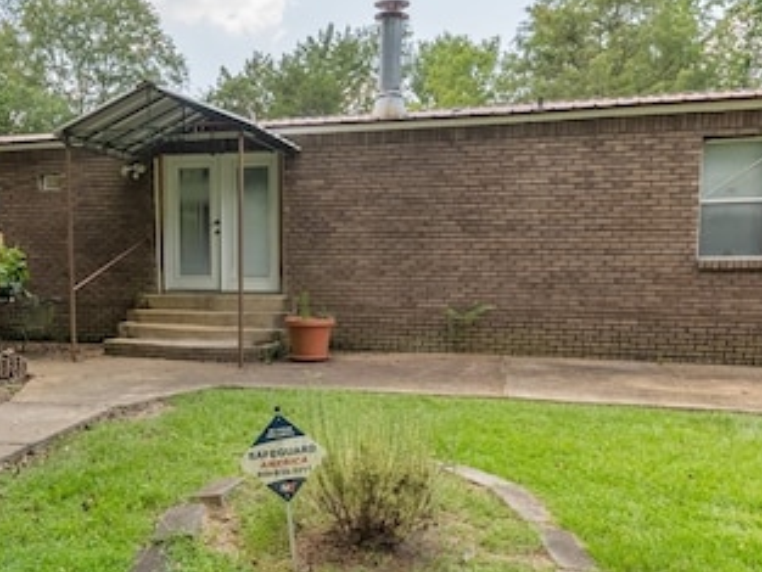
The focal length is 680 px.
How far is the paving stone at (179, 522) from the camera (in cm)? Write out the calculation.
Edges: (155, 526), (207, 517)
Physical size ≈ 24.3 cm
Size in pixels = √((207 − 155)² + (526 − 517)²) = 53 px
Depth = focal length × physical size ÷ size in pixels = 680 × 24.3 ÷ 53 = 311.8 cm
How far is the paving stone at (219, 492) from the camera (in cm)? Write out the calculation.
Edges: (203, 505), (241, 477)
Physical size ≈ 23.6 cm
Size in pixels = √((241 − 203)² + (505 − 477)²) = 47 px
Depth = focal length × physical size ÷ size in pixels = 680 × 23.6 ÷ 47 = 341.4 cm
